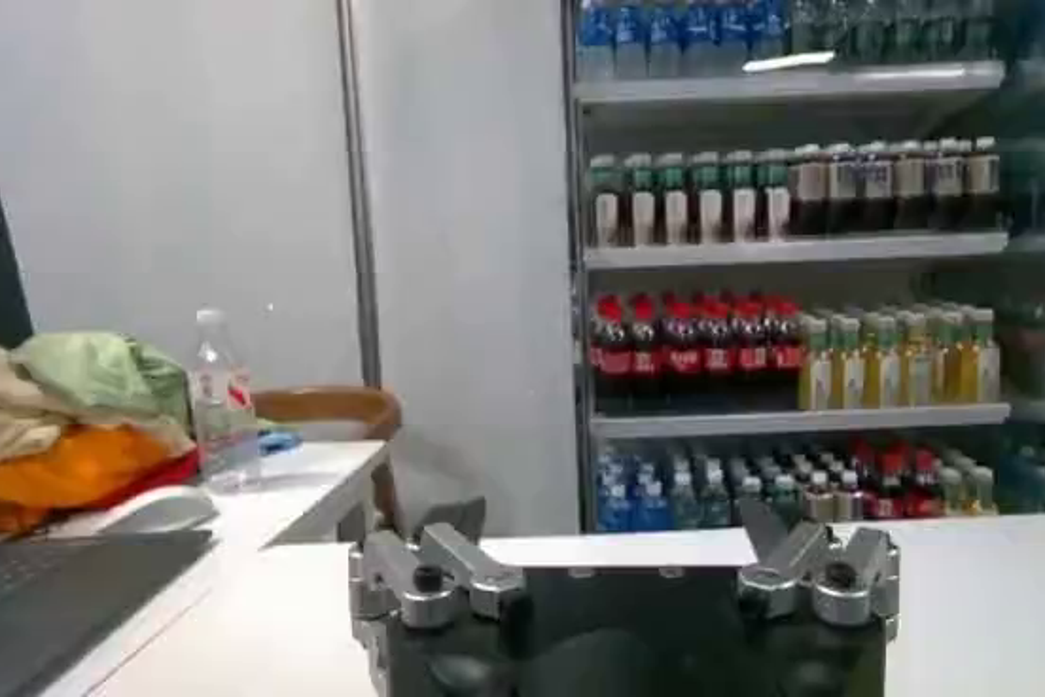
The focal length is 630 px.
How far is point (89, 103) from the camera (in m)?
1.840
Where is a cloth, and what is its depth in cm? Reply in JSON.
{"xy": [97, 459], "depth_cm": 73.4}
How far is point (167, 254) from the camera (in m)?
1.891
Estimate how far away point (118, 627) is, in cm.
47.4
